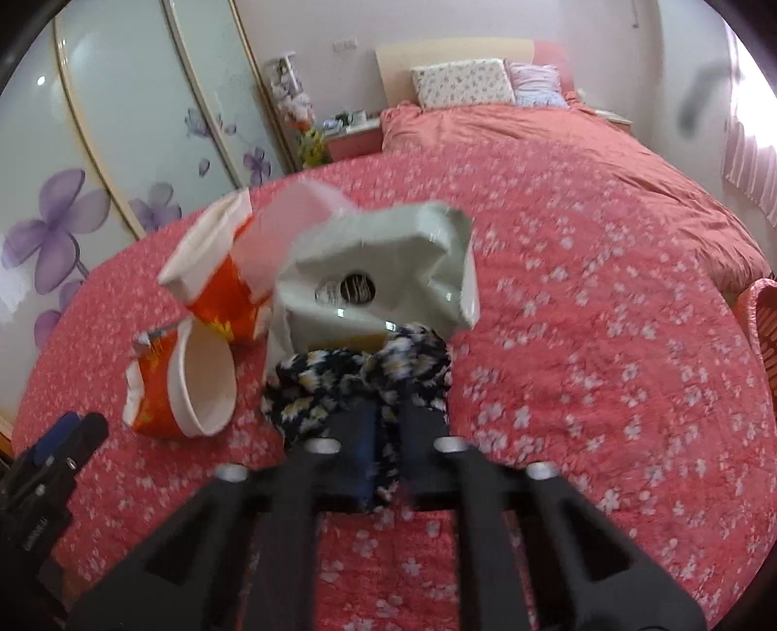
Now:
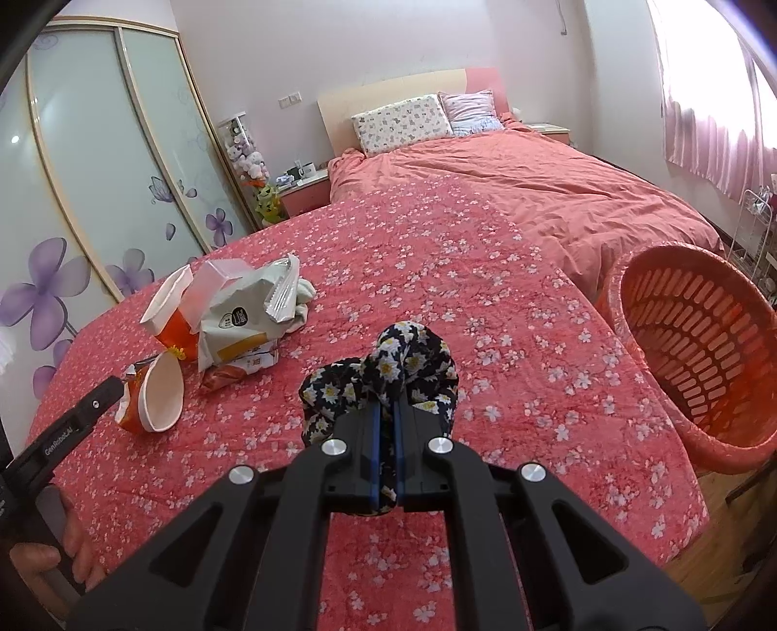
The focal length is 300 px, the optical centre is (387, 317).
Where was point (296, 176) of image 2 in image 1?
[345, 122]
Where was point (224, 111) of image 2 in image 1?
[272, 51]
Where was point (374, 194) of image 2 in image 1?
[482, 145]
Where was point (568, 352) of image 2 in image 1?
[742, 396]
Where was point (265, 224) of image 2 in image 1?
[306, 168]
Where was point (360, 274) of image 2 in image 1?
[516, 244]
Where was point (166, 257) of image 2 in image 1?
[197, 192]
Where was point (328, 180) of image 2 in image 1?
[380, 130]
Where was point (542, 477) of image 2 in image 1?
on the gripper
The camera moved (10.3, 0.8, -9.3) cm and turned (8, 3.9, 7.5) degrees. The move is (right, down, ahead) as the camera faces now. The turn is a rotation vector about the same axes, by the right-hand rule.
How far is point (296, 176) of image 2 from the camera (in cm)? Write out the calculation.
Same point in image 1: (345, 122)
Lens distortion: too large to triangulate
Depth by eye ≈ 204.1 cm
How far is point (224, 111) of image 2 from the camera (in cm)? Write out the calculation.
Same point in image 1: (272, 51)
Lens distortion: too large to triangulate
Depth by eye ≈ 170.5 cm
